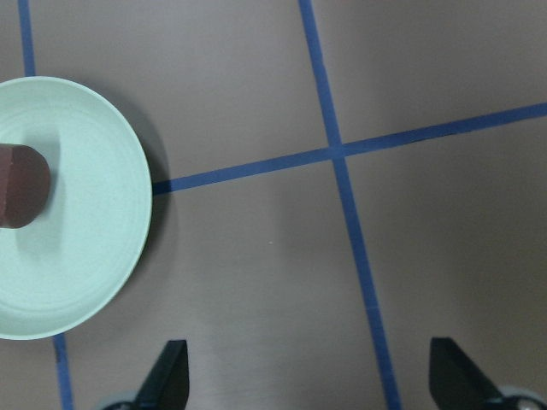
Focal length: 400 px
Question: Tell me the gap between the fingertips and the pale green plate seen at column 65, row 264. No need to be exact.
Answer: It measures 9 in.

